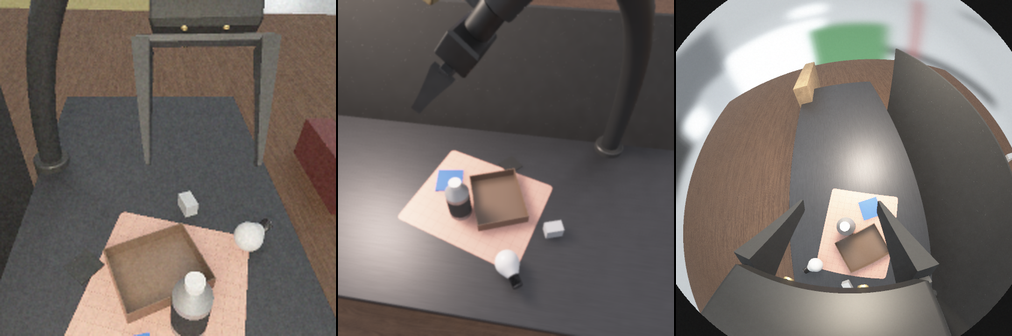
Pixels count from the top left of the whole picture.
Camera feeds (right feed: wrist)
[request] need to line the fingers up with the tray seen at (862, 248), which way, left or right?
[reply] Right
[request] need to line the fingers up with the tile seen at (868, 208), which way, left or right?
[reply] Right
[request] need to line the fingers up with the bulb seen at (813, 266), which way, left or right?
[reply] Left
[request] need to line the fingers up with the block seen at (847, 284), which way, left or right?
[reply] Right
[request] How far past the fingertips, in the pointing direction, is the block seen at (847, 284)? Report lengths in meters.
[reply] Roughly 0.092 meters
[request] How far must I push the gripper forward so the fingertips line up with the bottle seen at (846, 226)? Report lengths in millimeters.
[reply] Roughly 166 millimeters
